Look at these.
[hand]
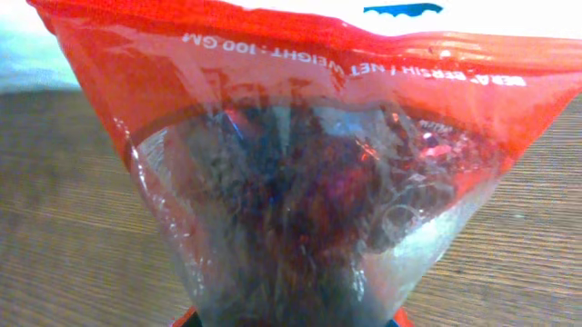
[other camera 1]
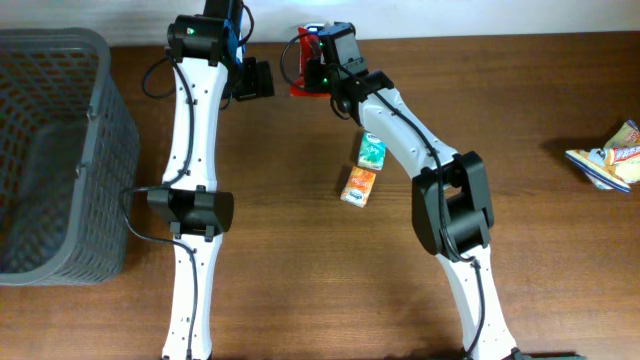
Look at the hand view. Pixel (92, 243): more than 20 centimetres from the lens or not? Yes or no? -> yes
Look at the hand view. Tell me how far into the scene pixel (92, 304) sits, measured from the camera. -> around 23.6 centimetres
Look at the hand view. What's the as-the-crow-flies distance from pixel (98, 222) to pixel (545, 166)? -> around 34.3 centimetres
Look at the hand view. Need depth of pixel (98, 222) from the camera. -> around 26.6 centimetres
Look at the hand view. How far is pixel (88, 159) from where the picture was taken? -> around 30.1 centimetres
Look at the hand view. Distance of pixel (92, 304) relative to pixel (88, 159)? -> around 14.3 centimetres
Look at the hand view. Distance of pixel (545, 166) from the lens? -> around 17.5 centimetres
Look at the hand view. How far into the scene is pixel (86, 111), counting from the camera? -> around 33.1 centimetres
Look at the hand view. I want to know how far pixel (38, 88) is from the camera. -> around 38.0 centimetres
